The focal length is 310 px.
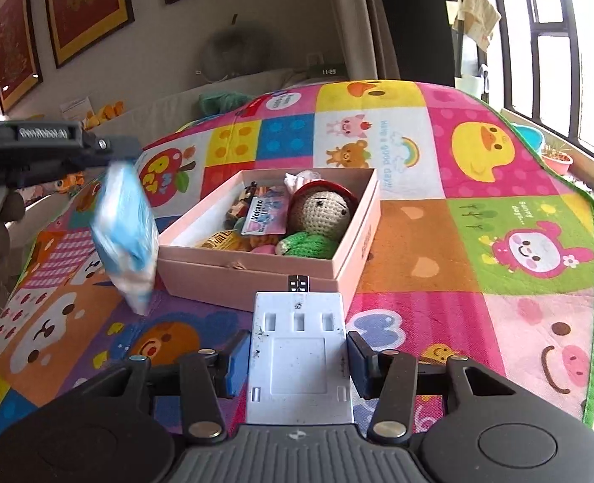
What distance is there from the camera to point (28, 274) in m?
0.509

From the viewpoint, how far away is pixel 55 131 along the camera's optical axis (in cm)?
14.6

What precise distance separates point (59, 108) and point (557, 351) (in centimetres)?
239.2

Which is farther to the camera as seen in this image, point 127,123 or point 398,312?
point 127,123

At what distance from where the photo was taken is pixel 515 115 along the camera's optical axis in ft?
8.016

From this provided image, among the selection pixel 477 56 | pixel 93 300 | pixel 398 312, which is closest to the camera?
pixel 398 312

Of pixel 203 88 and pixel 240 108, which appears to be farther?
pixel 203 88

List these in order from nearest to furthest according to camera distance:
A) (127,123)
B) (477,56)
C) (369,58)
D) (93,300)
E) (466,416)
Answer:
(466,416)
(93,300)
(369,58)
(127,123)
(477,56)

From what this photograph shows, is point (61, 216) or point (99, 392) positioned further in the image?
point (61, 216)

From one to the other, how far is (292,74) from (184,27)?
26.21 inches

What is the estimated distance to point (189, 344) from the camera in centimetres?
26.5

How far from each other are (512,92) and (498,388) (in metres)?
3.878

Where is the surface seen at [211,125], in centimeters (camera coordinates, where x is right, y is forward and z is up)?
(-17.5, 59.7, 24.1)

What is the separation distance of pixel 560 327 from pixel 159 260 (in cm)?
39.7

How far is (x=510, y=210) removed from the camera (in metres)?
0.358

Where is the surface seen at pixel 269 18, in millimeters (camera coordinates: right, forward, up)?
(-122, 1127, 988)

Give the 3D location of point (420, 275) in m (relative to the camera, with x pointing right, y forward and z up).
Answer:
(0.122, 0.292, -0.033)

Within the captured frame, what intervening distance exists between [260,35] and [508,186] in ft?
3.908

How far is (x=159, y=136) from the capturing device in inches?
49.47

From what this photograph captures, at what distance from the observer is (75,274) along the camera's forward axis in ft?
1.400

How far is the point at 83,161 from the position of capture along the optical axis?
7.46 inches

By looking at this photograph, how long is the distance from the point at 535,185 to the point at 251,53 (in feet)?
3.874

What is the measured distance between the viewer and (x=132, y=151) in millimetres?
217
